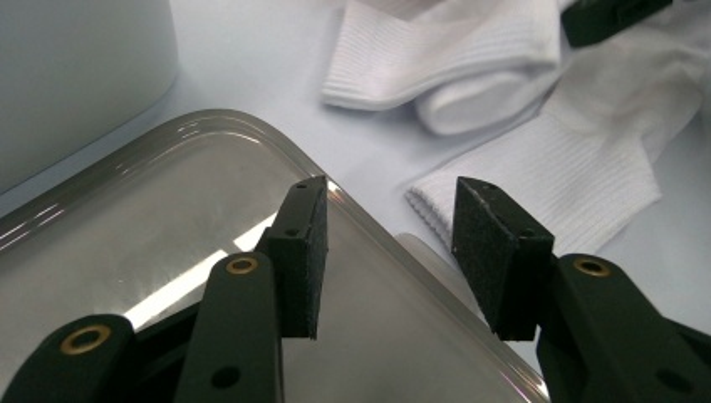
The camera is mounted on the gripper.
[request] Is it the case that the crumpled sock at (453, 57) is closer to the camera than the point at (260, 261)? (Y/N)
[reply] N.
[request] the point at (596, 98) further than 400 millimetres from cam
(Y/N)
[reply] N.
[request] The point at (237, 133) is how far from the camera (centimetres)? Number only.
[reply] 15.3
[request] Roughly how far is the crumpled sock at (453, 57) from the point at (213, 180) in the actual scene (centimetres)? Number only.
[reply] 11.4
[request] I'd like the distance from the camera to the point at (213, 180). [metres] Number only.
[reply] 0.142
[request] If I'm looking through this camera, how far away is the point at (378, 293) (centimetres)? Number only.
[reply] 13.7
